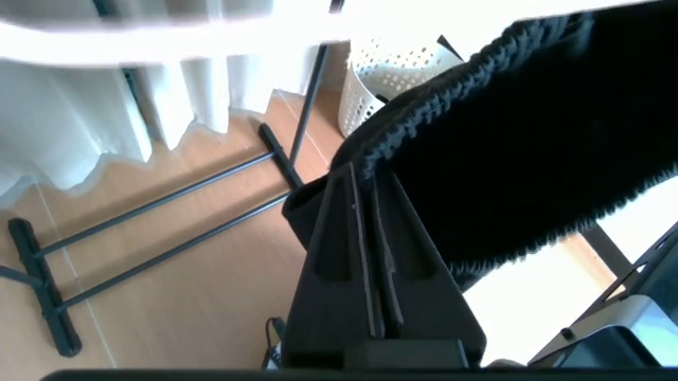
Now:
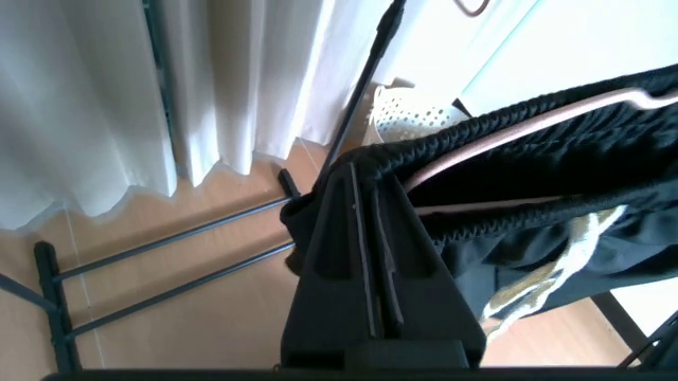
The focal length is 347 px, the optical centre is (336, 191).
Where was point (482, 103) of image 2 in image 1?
[467, 37]
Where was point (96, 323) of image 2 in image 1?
[87, 294]
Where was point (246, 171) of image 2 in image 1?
[223, 129]
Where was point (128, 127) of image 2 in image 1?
[85, 89]
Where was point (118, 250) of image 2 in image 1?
[98, 220]
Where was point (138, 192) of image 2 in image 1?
[110, 159]
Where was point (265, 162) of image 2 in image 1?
[243, 118]
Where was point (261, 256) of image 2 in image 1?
[248, 214]
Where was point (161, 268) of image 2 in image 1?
[146, 235]
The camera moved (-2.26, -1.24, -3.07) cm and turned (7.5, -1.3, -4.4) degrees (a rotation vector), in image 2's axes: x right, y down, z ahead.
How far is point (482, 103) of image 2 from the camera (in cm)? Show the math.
Match in image 1: (467, 37)
Lens distortion: small
Corrected for the turn = (467, 37) rotated by (-7.5, 1.3, 4.4) degrees = (479, 98)
Disparity in y = 98 − 103 = -5 px, too small to triangulate
Depth ≈ 136.3 cm
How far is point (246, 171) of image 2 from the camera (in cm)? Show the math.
Match in image 1: (223, 129)
Lens distortion: small
Corrected for the turn = (223, 129) rotated by (-7.5, 1.3, 4.4) degrees = (237, 167)
Disparity in x = 237 − 246 = -9 px, too small to triangulate
Depth ≈ 116.0 cm
